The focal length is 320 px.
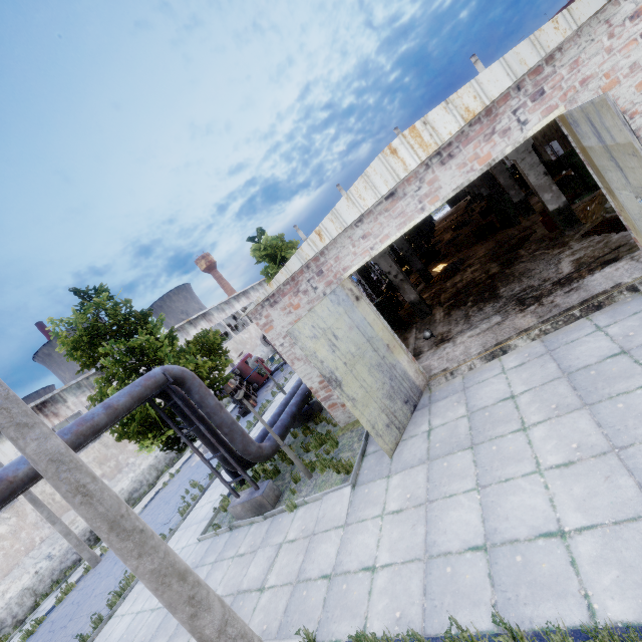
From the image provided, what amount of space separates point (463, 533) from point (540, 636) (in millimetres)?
1528

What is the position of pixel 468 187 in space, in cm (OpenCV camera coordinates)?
(1727, -1563, 3747)

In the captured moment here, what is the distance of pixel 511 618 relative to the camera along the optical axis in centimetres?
370

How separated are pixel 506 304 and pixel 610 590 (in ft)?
26.6

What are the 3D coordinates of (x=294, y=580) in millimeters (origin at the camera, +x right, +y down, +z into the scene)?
(-538, 5251, 6500)

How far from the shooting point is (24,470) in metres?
6.09

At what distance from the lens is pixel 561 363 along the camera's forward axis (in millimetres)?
6543

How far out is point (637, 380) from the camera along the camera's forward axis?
16.8 ft

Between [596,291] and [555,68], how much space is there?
4.82 m

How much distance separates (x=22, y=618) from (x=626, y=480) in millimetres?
27631

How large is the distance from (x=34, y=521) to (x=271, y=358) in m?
23.6

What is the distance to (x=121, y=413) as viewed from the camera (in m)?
7.95

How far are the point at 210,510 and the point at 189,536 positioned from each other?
1.07 metres

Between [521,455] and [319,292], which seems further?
[319,292]

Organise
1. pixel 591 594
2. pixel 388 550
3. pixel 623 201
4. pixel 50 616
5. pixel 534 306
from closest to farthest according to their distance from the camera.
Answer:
pixel 591 594, pixel 388 550, pixel 623 201, pixel 534 306, pixel 50 616

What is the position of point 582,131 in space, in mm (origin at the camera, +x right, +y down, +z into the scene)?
(4614, -3339, 5668)

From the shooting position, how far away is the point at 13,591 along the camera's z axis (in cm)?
1748

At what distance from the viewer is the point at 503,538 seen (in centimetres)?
449

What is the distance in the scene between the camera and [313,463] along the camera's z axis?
32.2 ft

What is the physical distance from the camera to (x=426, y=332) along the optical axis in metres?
11.8

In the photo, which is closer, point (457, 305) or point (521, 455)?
point (521, 455)

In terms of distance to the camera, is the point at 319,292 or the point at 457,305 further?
the point at 457,305

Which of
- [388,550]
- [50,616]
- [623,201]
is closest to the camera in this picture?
[388,550]
